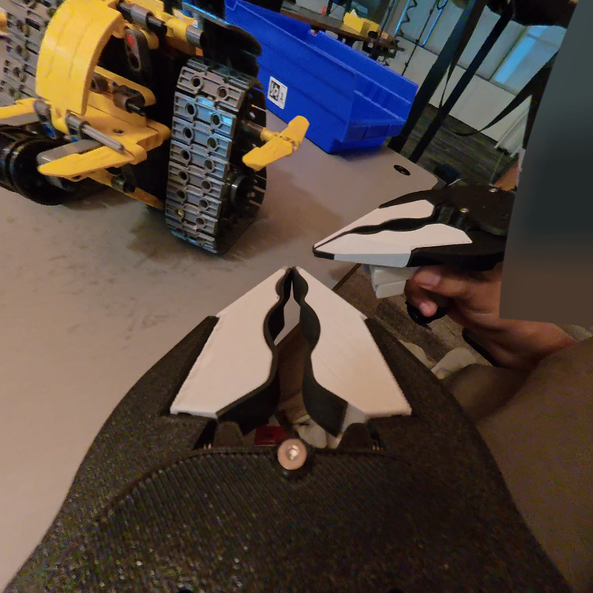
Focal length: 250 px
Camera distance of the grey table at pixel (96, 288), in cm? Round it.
about 16 cm
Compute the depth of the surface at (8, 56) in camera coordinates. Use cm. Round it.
about 15 cm
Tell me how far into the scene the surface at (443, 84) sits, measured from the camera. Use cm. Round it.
about 492 cm
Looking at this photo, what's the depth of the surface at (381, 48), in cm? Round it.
about 336 cm
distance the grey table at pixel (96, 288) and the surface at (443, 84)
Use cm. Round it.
about 702 cm
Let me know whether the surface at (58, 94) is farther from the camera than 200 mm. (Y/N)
N
